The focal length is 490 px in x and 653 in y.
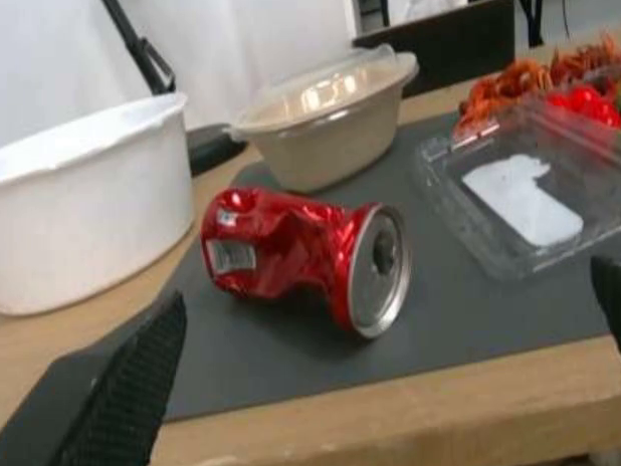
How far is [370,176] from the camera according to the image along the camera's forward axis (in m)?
0.45

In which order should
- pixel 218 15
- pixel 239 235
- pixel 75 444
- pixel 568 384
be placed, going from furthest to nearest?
pixel 218 15
pixel 239 235
pixel 568 384
pixel 75 444

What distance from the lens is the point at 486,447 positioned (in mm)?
184

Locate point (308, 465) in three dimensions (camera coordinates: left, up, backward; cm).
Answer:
(0.0, -7.1, -19.8)

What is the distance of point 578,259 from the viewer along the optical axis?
0.25 m

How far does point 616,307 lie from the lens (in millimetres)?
103

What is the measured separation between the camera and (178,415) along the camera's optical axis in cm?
24.1

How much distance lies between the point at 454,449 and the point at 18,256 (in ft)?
1.11

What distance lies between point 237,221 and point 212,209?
0.96 inches

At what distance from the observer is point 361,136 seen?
44.4 centimetres

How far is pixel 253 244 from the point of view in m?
0.28

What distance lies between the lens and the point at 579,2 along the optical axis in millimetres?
2541

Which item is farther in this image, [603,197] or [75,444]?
[603,197]

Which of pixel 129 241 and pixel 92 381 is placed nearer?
pixel 92 381

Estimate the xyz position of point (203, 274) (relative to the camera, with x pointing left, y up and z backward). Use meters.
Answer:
(0.080, -0.024, -0.377)

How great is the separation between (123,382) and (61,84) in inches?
34.18

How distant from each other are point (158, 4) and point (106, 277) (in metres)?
0.50

